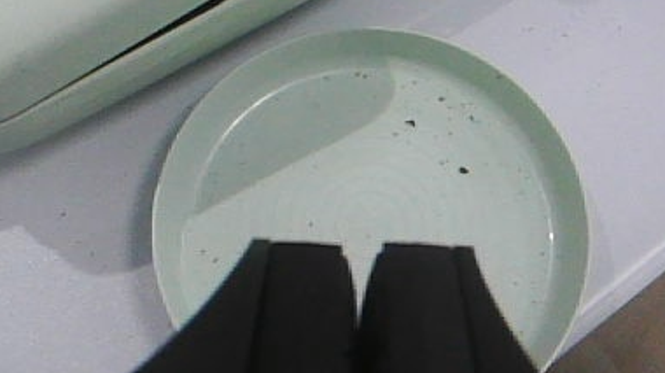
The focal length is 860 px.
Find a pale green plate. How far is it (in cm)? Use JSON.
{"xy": [364, 139], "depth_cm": 39.6}
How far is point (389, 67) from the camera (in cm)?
41.1
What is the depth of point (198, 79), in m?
0.41
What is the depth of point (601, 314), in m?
0.37
